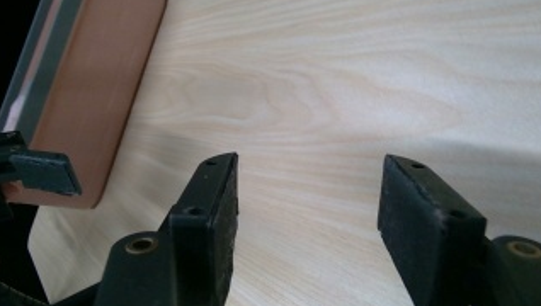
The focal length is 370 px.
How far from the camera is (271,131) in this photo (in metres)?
0.205

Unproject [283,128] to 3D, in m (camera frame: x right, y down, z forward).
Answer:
(0.007, -0.013, 0.199)

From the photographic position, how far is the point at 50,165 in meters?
0.206

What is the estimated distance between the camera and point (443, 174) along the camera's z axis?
5.06 inches

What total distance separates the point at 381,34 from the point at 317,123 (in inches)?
1.96

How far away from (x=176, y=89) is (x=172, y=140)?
5.0 centimetres

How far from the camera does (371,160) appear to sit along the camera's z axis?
152 mm

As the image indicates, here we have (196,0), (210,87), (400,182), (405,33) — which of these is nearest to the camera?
(400,182)

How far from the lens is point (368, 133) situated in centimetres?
15.7

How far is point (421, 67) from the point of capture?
0.480ft

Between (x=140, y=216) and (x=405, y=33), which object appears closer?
(x=405, y=33)

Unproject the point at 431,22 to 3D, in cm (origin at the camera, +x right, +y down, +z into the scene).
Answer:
(6.5, -5.3, 14.8)

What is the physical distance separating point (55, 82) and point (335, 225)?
0.291m

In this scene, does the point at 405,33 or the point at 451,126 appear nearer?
the point at 451,126

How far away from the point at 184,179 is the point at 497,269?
223mm

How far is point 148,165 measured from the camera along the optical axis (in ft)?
1.031

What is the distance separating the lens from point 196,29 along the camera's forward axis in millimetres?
318

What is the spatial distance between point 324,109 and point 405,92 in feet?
0.139

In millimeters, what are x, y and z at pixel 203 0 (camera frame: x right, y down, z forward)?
(-59, -134, 325)

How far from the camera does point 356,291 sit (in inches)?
5.53

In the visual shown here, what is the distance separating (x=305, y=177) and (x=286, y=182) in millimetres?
12

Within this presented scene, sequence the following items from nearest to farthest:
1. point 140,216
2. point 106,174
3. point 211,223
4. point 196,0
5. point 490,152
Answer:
point 211,223, point 490,152, point 140,216, point 196,0, point 106,174
